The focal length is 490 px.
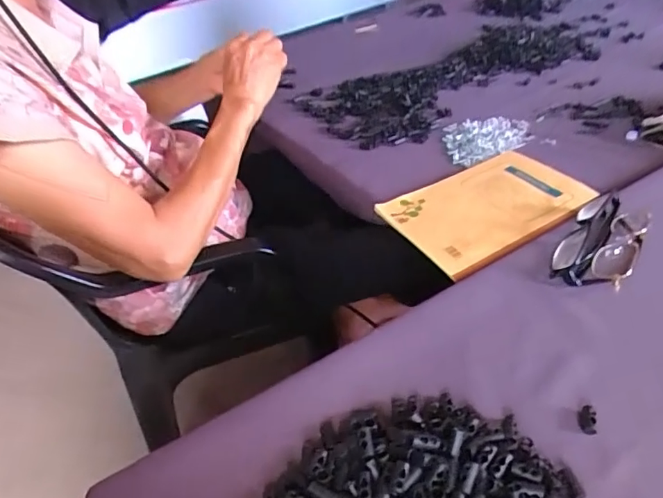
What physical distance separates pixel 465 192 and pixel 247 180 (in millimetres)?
401

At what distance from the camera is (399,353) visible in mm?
385

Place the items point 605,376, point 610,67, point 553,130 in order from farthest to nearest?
point 610,67, point 553,130, point 605,376

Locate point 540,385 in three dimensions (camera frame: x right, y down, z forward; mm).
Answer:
(155, 101, 355)

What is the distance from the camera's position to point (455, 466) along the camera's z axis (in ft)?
0.98

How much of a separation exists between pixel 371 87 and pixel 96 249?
20.86 inches

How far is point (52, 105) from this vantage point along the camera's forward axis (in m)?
0.53

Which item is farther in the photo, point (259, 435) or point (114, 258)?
point (114, 258)

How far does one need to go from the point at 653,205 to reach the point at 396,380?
34.2 centimetres

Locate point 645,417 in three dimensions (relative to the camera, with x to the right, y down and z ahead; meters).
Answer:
(0.217, 0.116, 0.326)

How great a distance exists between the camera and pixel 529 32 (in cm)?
94.4

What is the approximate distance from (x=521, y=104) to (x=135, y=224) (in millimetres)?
603

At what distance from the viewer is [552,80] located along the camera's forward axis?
84.2cm

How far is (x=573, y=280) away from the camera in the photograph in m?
0.43

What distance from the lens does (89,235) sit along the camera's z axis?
0.52 metres

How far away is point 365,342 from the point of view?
395mm

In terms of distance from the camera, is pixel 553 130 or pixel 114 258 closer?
pixel 114 258

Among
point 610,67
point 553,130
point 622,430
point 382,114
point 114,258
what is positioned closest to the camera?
point 622,430

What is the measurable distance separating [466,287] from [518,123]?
389 mm

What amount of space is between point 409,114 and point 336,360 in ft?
1.62

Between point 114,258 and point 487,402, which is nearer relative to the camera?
point 487,402

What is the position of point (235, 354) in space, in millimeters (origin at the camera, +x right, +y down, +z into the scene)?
(-146, 162, 765)

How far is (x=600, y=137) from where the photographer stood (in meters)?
0.67
